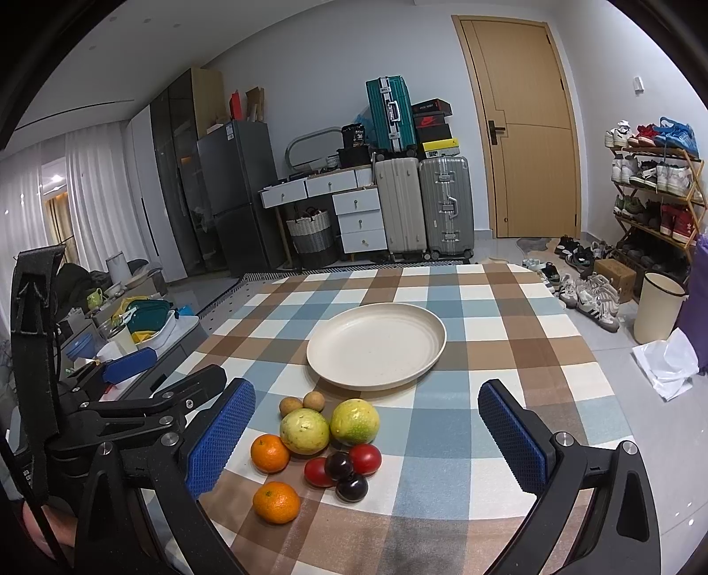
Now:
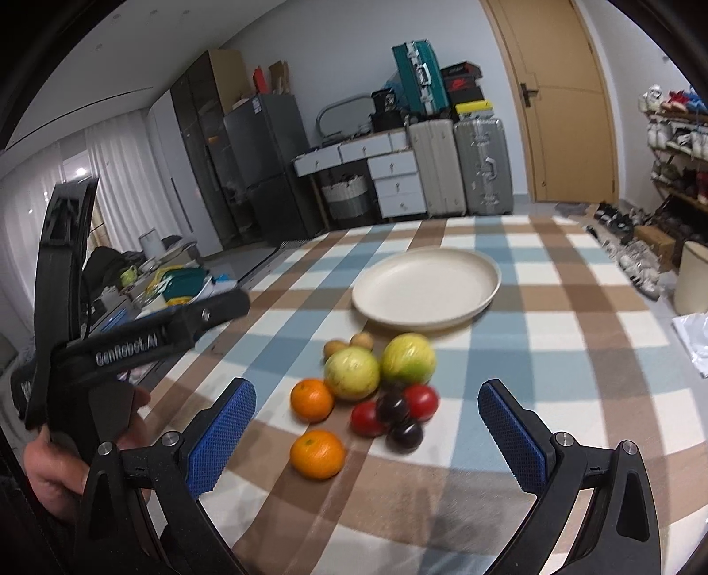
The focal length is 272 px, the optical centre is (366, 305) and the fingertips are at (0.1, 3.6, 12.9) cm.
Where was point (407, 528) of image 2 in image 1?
[357, 565]
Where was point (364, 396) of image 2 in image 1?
[316, 452]
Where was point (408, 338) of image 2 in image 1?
[354, 403]
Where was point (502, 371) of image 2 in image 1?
[442, 429]
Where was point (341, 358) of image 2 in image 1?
[294, 420]
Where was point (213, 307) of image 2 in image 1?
[195, 395]
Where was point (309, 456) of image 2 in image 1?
[269, 504]
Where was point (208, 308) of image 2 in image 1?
[190, 397]
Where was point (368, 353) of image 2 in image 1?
[319, 414]
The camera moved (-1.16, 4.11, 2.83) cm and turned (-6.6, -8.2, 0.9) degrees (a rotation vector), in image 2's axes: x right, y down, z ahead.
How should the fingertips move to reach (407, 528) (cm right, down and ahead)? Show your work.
Match in image 1: (357, 565)
Lens distortion: too large to triangulate
Estimated depth ≈ 15.3 cm
Right of the camera ≈ 3.1 cm
Down from the camera ≈ 16.9 cm
From the fingertips = (right, down, depth) - fingertips = (3.1, 16.9, 15.3) - (0.1, 3.6, 12.9) = (3.0, 13.3, 2.4) cm
Would the fingertips close on that exact spot? no
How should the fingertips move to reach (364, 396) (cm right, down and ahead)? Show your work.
Match in image 1: (316, 452)
Lens distortion: too large to triangulate
Estimated depth ≈ 26.1 cm
Right of the camera ≈ -0.2 cm
Down from the camera ≈ 9.0 cm
From the fingertips = (right, down, depth) - fingertips = (-0.2, 9.0, 26.1) - (0.1, 3.6, 12.9) = (-0.3, 5.4, 13.2) cm
Would the fingertips close on that exact spot? no
